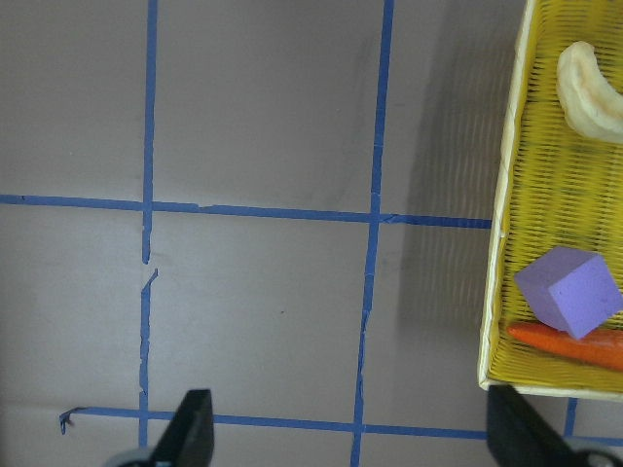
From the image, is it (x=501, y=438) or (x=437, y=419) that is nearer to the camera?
(x=501, y=438)

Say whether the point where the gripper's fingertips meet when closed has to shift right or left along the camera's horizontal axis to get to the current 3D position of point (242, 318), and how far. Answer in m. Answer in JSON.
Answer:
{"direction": "left", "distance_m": 0.089}

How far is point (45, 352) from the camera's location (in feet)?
1.667

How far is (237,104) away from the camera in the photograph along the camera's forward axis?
469 millimetres

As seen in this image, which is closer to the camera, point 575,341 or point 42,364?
point 575,341

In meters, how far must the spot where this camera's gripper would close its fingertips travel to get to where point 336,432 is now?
0.385

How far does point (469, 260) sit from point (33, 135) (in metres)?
0.484

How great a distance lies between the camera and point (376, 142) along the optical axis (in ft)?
1.544

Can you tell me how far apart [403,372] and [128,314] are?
31.0cm

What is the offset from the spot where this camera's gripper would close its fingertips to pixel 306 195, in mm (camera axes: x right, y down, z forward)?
(-19, -100, 318)

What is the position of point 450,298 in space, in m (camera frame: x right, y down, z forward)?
(0.148, 0.068, 0.488)

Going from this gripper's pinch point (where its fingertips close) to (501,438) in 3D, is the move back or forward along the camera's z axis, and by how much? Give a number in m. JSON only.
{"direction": "back", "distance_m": 0.026}

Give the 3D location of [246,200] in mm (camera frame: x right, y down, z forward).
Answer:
(-70, -36, 481)

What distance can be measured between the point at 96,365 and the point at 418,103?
1.485 feet

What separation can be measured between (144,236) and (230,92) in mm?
179

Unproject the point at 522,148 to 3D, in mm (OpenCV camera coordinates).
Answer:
(214, -89, 461)

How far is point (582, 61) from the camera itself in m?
0.418

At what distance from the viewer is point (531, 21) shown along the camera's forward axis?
39.4cm

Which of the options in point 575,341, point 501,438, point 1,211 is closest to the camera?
point 501,438

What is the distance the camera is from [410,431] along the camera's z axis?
0.506 metres

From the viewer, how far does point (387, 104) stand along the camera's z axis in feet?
1.528

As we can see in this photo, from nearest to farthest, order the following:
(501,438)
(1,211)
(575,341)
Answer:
1. (501,438)
2. (575,341)
3. (1,211)

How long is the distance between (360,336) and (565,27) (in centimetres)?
37.4

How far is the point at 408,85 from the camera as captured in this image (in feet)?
1.519

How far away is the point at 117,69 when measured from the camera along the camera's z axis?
0.468 m

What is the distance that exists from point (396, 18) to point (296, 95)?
12.7 centimetres
